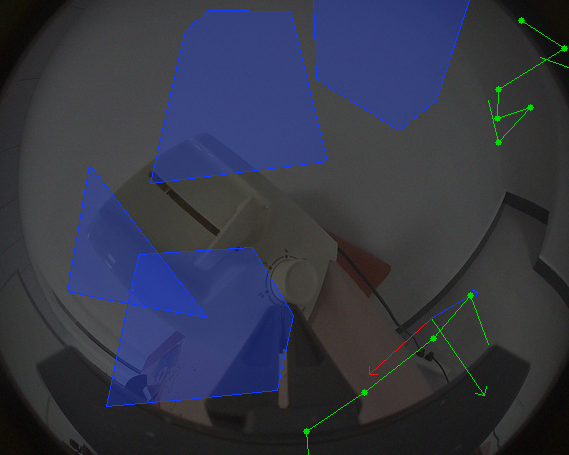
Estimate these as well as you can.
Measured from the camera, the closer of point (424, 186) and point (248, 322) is point (248, 322).
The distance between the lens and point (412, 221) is 297 millimetres.
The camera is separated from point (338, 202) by 277 millimetres.
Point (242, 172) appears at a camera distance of 105 millimetres.
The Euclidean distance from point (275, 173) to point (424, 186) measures 329 millimetres.
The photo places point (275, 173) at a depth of 253 millimetres.
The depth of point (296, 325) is 69 millimetres.
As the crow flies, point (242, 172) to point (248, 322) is 99 millimetres.
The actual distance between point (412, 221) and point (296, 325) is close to 378 millimetres.
